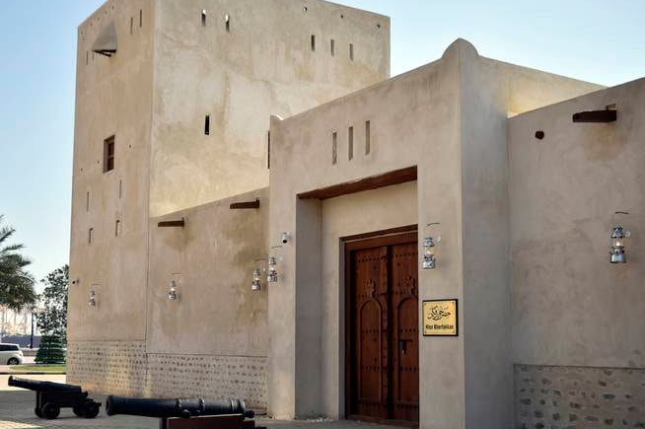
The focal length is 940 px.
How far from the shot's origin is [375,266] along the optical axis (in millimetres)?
13886

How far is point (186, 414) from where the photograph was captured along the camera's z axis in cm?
939

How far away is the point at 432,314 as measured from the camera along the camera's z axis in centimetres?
1172

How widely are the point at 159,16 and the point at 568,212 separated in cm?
1186

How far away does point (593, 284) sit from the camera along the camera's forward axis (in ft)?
34.8

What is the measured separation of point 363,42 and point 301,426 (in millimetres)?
11974

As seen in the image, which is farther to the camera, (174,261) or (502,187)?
(174,261)

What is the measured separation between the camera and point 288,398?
1434 cm

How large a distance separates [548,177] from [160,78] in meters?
10.9

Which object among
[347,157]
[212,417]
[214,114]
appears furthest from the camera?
[214,114]

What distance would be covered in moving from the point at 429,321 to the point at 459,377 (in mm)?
864

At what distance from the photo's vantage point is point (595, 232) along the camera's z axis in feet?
34.9

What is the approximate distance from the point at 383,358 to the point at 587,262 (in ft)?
12.6

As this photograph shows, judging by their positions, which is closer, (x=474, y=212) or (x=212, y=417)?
(x=212, y=417)

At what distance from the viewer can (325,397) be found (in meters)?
14.4

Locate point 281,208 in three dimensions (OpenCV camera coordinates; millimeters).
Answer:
(-654, -95, 14964)

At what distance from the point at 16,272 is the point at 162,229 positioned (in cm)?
2117

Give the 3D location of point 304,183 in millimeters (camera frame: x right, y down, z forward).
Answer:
(-281, -470, 14418)

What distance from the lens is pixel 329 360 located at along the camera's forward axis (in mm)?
14389

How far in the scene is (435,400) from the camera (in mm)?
11547

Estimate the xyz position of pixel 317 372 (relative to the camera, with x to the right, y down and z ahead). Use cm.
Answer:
(-8, 244, 1451)

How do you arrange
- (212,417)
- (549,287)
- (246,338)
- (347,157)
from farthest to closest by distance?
(246,338) > (347,157) > (549,287) > (212,417)

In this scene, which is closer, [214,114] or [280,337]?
[280,337]
